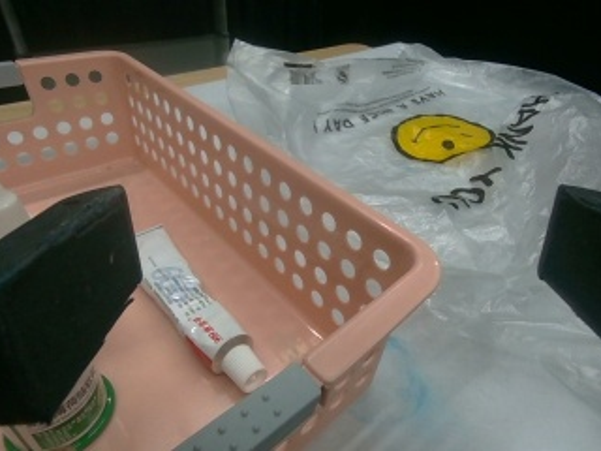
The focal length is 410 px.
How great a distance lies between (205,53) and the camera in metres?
1.775

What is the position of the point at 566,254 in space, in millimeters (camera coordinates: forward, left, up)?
(78, -53, -6)

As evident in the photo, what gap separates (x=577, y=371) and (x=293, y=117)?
0.986 feet

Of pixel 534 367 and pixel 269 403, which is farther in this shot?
pixel 534 367

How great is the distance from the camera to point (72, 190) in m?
0.301

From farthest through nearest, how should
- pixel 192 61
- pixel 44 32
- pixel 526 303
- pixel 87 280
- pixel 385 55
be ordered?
pixel 192 61
pixel 44 32
pixel 385 55
pixel 526 303
pixel 87 280

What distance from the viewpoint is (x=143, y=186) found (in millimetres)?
308

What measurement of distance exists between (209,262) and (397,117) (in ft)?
0.934

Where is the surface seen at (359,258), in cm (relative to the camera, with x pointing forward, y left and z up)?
(16.5, -2.4, -1.3)

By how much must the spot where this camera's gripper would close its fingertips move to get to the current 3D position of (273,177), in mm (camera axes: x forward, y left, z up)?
(86, 22, 18)

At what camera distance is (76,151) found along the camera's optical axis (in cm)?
31.1

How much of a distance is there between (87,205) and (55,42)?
5.637ft

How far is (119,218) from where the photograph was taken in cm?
7.7

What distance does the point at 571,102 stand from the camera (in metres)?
0.360

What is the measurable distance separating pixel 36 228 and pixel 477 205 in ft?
0.982

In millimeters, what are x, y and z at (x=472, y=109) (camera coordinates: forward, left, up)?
(446, -192, 129)

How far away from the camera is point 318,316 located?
20.0cm

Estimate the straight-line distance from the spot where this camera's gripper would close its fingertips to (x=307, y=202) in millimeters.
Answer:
71

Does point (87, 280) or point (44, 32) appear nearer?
point (87, 280)

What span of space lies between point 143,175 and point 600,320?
1.014ft

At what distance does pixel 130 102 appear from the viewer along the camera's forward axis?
30.9 centimetres

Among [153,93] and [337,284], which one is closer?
[337,284]

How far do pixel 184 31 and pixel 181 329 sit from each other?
5.823 ft

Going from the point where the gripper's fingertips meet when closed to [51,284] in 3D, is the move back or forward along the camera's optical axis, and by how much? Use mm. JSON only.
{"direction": "back", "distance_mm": 46}

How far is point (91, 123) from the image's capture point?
0.310 m

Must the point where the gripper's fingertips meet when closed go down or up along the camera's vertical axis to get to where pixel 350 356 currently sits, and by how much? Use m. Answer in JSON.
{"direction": "down", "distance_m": 0.041}

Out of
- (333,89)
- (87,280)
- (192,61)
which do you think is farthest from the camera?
(192,61)
